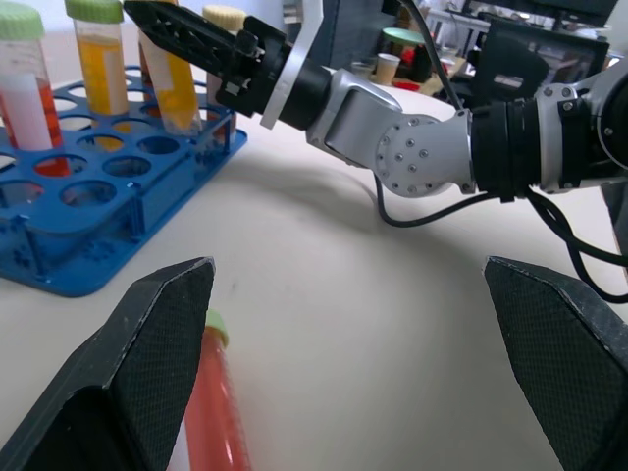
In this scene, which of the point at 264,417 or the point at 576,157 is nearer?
the point at 264,417

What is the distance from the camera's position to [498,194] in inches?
9.92

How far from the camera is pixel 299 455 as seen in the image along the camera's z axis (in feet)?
0.518

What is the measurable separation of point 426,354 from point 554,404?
0.468 ft

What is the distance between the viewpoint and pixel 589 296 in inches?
2.79

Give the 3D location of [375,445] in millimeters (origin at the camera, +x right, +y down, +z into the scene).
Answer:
(26, 91, 166)

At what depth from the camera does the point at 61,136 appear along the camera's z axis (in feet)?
0.838

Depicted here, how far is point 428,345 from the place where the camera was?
0.215 metres

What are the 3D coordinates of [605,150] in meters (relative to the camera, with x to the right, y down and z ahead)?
(0.157, -0.047, 0.206)

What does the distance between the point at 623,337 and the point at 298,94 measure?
24.5cm

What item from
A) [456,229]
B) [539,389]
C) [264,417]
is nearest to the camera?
[539,389]

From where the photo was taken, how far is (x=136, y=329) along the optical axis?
0.064 metres

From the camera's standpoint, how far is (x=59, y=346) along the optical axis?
182 millimetres

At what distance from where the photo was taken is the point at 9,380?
0.543 ft

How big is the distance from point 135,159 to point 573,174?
27.1 centimetres

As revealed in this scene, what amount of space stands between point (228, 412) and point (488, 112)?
0.737 feet

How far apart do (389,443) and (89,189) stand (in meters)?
0.212

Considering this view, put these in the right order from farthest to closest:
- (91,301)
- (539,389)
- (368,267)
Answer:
(368,267), (91,301), (539,389)

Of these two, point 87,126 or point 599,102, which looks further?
point 87,126

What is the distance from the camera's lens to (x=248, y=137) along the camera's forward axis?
40.2 cm

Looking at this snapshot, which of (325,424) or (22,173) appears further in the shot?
(22,173)

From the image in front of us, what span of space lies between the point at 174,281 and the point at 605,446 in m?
0.081

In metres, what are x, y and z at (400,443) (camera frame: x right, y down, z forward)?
(0.038, 0.091, 0.168)
